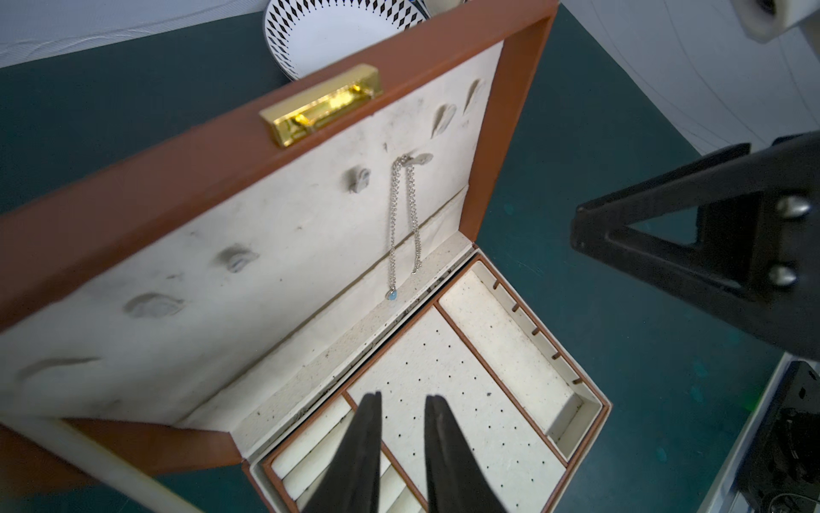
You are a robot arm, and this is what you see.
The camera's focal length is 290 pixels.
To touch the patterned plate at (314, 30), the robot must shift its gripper 0.117 m left, 0.155 m up and 0.387 m forward.
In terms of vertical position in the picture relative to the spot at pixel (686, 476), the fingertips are further up.
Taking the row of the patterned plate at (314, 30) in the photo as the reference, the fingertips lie below it.
